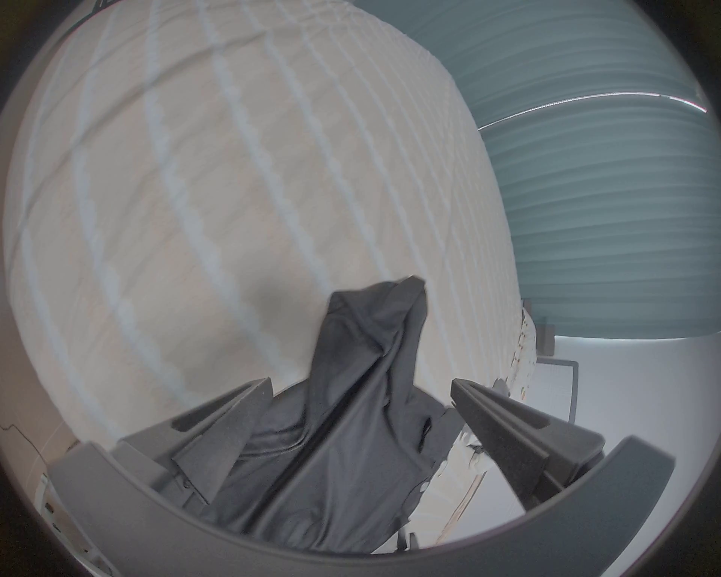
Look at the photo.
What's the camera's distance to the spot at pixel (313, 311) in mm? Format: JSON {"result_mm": 174}
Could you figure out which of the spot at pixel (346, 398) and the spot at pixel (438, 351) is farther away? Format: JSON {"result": "spot at pixel (438, 351)"}
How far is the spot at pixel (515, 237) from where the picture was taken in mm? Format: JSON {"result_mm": 1159}
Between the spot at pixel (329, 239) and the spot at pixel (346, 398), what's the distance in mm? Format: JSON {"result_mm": 165}
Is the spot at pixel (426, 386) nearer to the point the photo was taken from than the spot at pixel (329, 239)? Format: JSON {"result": false}
